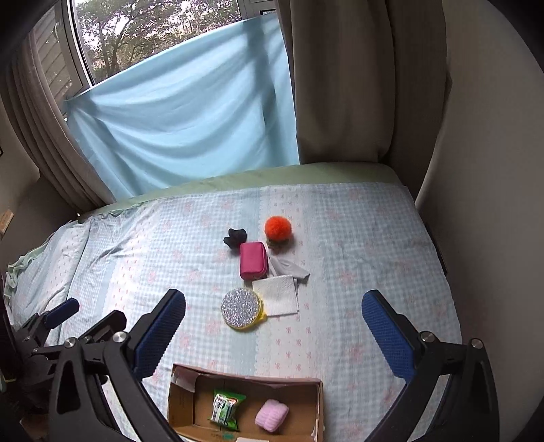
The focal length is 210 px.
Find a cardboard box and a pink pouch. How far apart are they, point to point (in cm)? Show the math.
Cardboard box: at (193, 386), depth ≈ 35.9 cm
Pink pouch: at (254, 261), depth ≈ 51.2 cm
Difference in the image plane ≈ 31.2 cm
Depth difference = 51.2 - 35.9 = 15.3 cm
Total distance = √(difference in the image plane² + depth difference²) = √(31.2² + 15.3²) = 34.7 cm
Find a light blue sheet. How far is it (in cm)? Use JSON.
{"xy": [206, 108], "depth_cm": 75.1}
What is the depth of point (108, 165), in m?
0.911
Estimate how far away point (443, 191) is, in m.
0.565
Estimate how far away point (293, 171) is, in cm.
73.5
